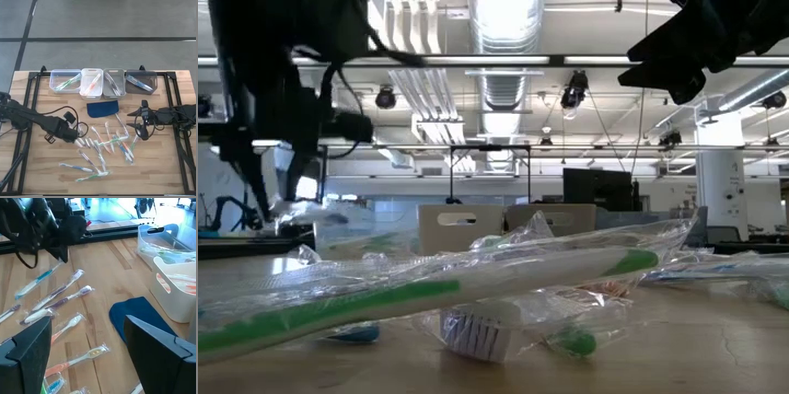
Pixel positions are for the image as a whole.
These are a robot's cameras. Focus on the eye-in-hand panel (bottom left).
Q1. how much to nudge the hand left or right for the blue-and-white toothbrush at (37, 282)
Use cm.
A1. Left by 11 centimetres

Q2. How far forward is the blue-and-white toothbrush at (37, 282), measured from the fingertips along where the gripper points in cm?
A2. 37 centimetres

